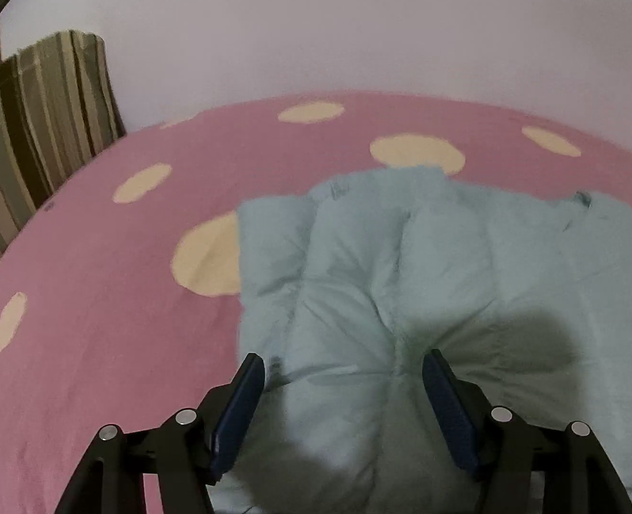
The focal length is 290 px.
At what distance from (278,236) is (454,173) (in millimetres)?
211

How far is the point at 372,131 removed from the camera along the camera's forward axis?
14.38 inches

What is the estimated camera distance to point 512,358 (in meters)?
0.11

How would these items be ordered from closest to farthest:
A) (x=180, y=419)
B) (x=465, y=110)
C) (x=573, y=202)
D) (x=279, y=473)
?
(x=180, y=419)
(x=279, y=473)
(x=573, y=202)
(x=465, y=110)

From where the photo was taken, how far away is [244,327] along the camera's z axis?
0.478 ft

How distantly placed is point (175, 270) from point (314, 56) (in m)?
0.52

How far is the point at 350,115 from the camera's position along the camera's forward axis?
422 millimetres

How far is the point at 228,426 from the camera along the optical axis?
0.07 meters

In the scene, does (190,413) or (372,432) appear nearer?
(190,413)

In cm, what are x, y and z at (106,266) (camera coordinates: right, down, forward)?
(-21.9, 0.4, 24.7)

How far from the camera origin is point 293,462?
9.6cm

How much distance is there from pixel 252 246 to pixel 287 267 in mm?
28

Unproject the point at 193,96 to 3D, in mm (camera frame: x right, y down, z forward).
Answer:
(-316, -409, 618)

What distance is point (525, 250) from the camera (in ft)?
0.51

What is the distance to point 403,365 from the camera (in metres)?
0.12

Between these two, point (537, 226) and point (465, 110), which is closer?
point (537, 226)

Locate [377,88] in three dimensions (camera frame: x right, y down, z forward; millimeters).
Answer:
(115, -348, 519)

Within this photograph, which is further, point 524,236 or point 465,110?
point 465,110

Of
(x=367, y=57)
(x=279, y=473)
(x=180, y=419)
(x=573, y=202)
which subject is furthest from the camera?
(x=367, y=57)

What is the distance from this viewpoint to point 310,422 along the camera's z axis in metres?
0.11

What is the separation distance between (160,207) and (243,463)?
29.4 centimetres

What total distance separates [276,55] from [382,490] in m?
0.69

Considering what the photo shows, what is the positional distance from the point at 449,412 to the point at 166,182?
40.3 centimetres
